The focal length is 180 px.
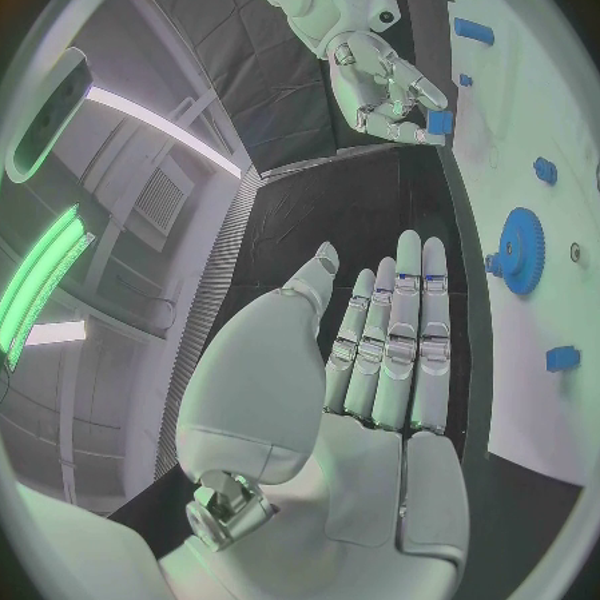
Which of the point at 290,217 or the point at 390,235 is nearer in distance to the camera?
the point at 390,235

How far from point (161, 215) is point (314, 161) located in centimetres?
140.9

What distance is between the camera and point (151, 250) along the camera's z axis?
1296 mm

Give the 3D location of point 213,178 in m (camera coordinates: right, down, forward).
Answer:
(-1.011, -1.136, 1.791)

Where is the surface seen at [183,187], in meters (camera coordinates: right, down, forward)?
(-1.197, -0.932, 1.510)

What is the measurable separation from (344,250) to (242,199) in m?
1.186

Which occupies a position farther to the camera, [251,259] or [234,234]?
[234,234]

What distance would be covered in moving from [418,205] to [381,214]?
175mm

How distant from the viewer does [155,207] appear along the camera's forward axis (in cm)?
126.6

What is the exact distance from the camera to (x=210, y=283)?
1281 millimetres

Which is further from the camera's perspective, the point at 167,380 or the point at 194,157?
the point at 194,157

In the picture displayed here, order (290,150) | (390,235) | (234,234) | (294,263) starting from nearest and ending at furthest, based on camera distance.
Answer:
(390,235)
(294,263)
(290,150)
(234,234)

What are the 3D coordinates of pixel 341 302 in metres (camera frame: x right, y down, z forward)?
(0.161, 0.008, 0.690)

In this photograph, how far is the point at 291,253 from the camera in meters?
0.932

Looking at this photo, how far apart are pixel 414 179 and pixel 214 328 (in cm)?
131.5

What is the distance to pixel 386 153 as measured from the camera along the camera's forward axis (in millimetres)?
842

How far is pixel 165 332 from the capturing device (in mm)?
1244

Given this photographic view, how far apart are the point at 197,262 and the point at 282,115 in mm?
1189

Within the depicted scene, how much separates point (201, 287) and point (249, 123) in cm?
105.1

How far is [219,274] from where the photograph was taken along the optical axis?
125.3 centimetres

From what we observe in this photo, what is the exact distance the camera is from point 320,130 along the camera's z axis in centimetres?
92.9

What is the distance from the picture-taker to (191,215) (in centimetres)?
157.9

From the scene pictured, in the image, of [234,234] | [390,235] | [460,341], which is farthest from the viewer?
[234,234]
